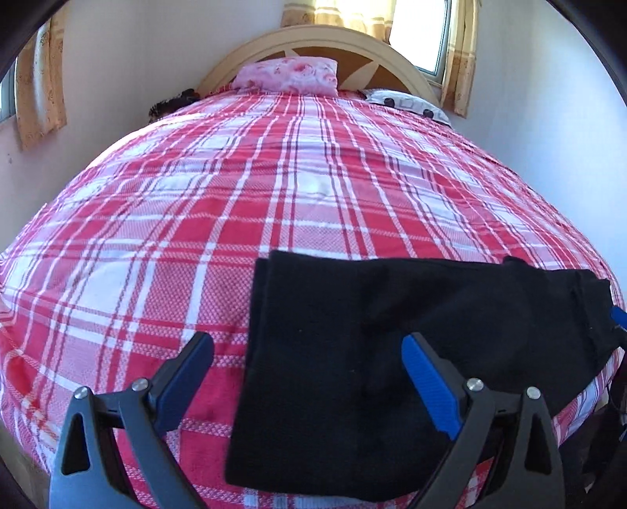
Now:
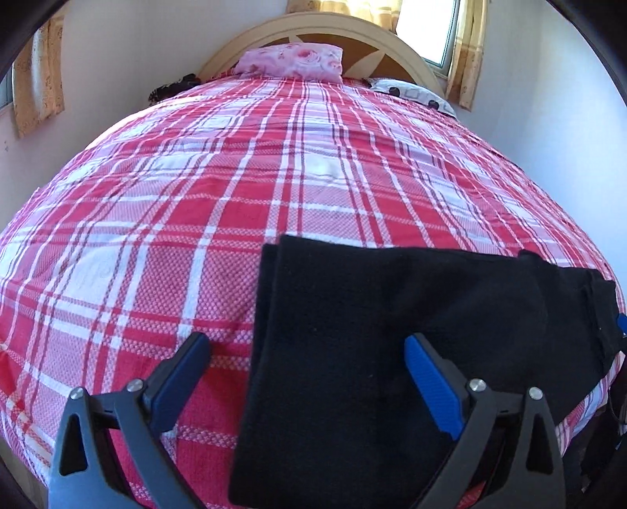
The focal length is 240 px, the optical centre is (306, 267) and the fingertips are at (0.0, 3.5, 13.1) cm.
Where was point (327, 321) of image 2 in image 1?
[313, 326]
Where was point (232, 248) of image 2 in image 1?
[230, 263]
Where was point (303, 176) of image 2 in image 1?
[295, 195]
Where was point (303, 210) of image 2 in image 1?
[294, 227]
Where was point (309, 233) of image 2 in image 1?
[299, 248]
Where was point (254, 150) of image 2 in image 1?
[251, 170]
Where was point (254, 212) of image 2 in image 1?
[249, 230]
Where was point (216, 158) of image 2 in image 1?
[215, 179]
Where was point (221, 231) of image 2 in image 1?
[221, 248]
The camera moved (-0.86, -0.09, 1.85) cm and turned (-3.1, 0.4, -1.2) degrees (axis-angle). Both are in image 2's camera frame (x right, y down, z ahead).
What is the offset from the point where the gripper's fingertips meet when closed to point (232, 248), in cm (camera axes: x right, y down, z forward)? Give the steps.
In image 1: (230, 263)
Lens distortion: small
Without the rotation = (230, 263) rotated by (3.1, -0.4, 1.2) degrees = (228, 248)
Disparity in x = 228 − 232 = -4 px, too small to triangulate
Depth ≈ 14.3 cm
Right of the camera = (x − centre x) × depth ÷ focal length = (232 − 306) × 14.3 ÷ 240 = -4.4 cm
Down from the camera = (y − centre y) × depth ÷ focal length = (248 − 267) × 14.3 ÷ 240 = -1.1 cm
From the fingertips = (right, down, depth) − fingertips = (-4.4, -1.1, 14.3) − (0.0, 3.5, 13.1) = (-4.4, -4.6, 1.2) cm
If I closed now, would that point be between the fingertips? no
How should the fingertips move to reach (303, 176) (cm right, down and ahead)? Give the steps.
In image 1: (295, 195)
Lens distortion: small
Without the rotation = (295, 195) rotated by (3.1, -0.4, 1.2) degrees = (295, 180)
Disparity in x = 295 − 303 = -8 px, too small to triangulate
Depth ≈ 21.7 cm
Right of the camera ≈ -0.2 cm
Down from the camera ≈ -8.6 cm
From the fingertips = (right, down, depth) − fingertips = (-0.2, -8.6, 21.7) − (0.0, 3.5, 13.1) = (-0.2, -12.1, 8.6) cm
If I closed now, would that point be between the fingertips? no
